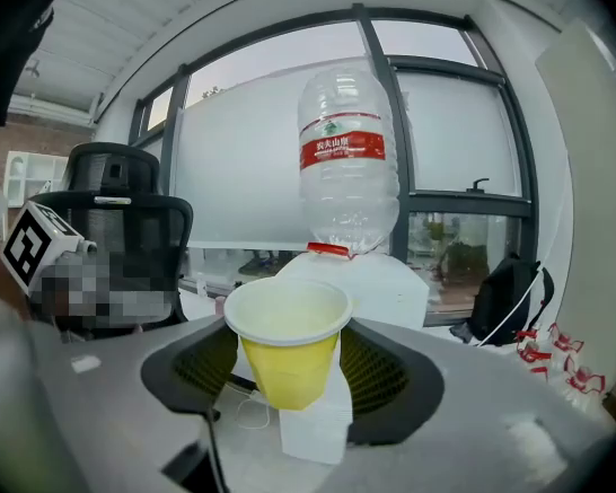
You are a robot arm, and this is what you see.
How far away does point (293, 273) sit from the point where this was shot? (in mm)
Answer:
About 338 mm
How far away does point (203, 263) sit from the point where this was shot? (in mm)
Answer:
About 1205 mm
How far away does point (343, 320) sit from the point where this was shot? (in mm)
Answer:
About 88 mm
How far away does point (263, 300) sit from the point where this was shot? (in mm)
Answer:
About 115 mm
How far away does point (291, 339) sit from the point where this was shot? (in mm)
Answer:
About 74 mm
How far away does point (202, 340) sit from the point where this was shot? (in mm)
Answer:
About 67 mm
